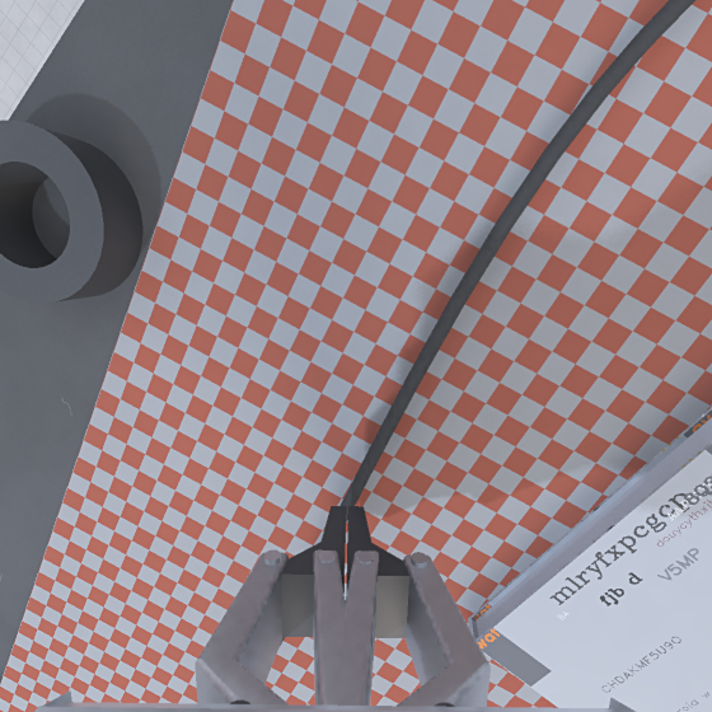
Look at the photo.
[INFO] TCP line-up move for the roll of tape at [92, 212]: Left: 0.078 m, then up: 0.108 m
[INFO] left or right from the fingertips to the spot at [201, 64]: Left
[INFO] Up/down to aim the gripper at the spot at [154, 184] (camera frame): Up
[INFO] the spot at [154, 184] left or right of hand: Left
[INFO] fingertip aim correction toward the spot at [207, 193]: Left: 0.046 m, then up: 0.116 m
